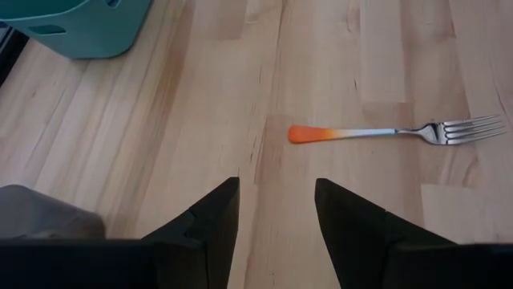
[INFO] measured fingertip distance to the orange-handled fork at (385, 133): 16.6 cm
